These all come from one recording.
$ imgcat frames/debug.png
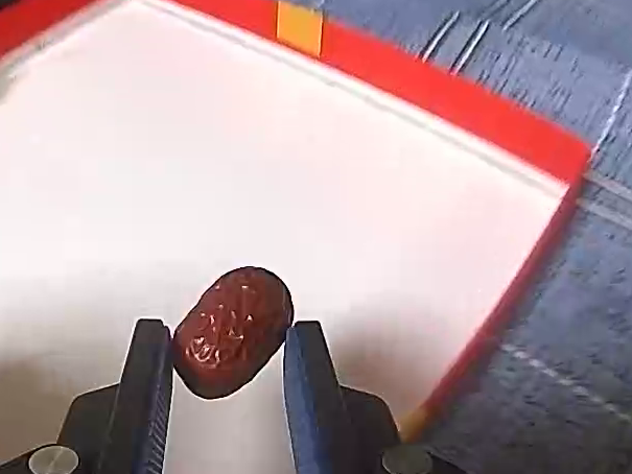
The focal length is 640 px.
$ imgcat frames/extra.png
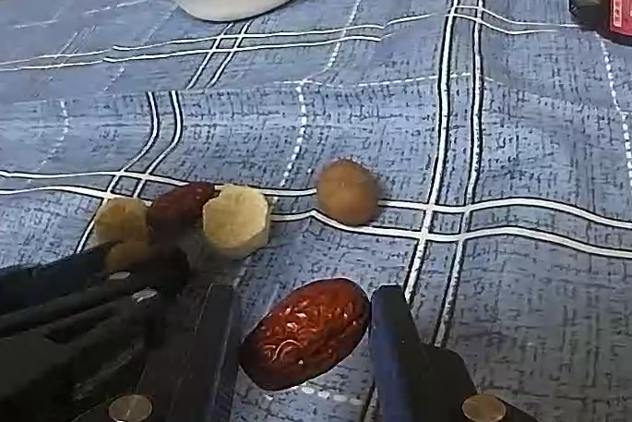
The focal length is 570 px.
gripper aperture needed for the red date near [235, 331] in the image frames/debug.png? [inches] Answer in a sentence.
I'd say 0.7 inches.
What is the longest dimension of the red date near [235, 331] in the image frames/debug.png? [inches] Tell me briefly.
Around 1.1 inches long.
